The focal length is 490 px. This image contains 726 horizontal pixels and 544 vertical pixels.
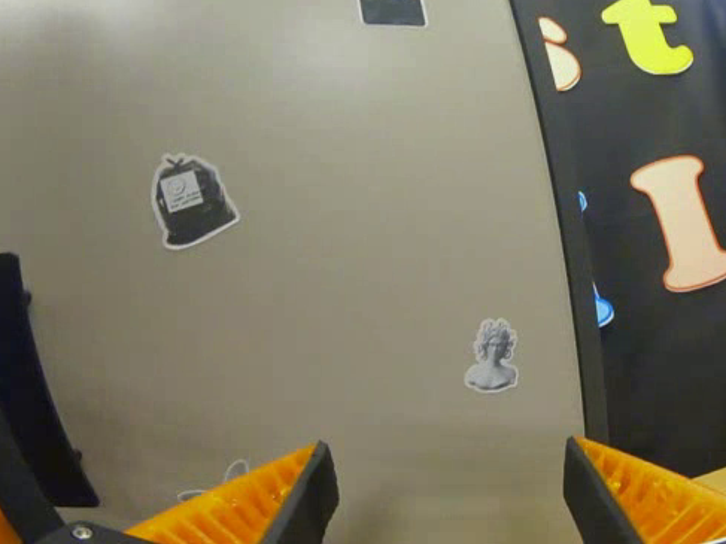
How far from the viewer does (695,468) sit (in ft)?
2.30

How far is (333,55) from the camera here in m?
0.23

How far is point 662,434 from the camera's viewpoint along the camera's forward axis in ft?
2.38

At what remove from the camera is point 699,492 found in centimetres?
8.8

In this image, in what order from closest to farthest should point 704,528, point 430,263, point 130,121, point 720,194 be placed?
point 704,528 → point 130,121 → point 430,263 → point 720,194

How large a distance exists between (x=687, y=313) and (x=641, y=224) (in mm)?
217

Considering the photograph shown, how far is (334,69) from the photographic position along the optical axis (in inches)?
9.14

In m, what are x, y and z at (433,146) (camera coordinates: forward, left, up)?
(0.251, -0.037, 0.078)

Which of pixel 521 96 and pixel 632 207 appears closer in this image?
pixel 521 96

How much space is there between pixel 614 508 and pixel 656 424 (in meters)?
0.84

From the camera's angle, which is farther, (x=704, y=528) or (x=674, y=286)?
(x=674, y=286)

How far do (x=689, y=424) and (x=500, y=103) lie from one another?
83.2 centimetres

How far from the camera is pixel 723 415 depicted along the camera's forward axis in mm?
699

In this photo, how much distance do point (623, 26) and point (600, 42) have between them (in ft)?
0.31

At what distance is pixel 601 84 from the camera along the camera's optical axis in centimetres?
83.4

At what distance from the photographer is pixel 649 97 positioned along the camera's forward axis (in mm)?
804

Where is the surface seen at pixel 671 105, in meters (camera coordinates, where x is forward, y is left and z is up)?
(0.789, -0.637, 0.393)

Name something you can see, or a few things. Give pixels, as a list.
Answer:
- door (291, 282)
